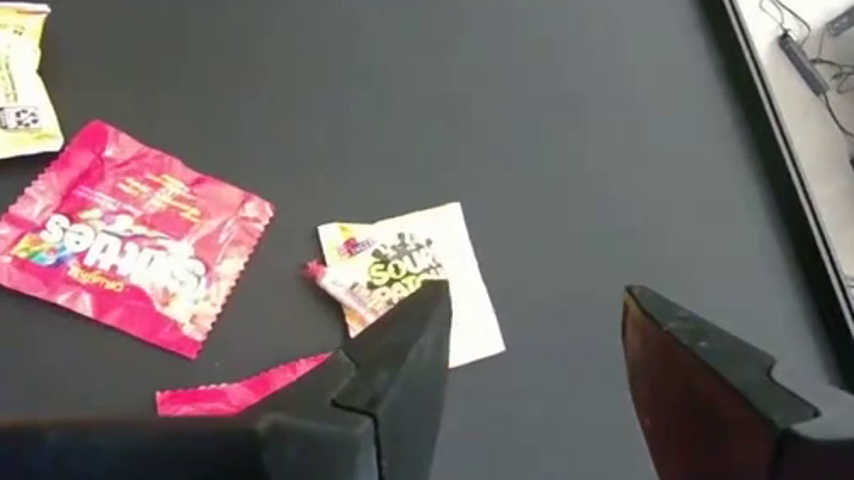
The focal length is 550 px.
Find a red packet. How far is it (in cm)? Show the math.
Location: (125, 239)
Endpoints: (78, 312), (157, 149)
Span in pixels = sqrt((157 - 78)^2 + (312 - 149)^2) = 181 px
Actual span: about 7.2 cm
Distance from the camera = focal length * actual span / span in pixels = 550 * 7.2 / 181 = 21.9 cm
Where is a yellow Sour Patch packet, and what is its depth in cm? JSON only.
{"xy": [0, 123], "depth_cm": 20.9}
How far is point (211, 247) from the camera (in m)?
0.236
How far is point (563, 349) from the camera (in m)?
0.304
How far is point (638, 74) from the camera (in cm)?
41.1
